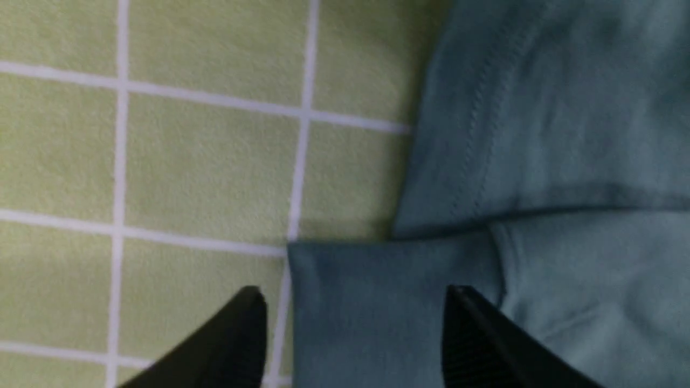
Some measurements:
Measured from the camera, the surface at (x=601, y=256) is 145 millimetres away.
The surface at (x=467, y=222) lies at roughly 142 millimetres from the camera.
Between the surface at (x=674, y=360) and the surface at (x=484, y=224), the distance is 77 millimetres.
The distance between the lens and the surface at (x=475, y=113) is 135 millimetres.
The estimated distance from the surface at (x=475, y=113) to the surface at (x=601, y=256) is 58 millimetres.
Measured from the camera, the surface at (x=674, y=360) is 154 millimetres away.
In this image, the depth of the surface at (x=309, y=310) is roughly 145 millimetres.
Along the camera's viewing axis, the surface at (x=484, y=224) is 142 millimetres out.
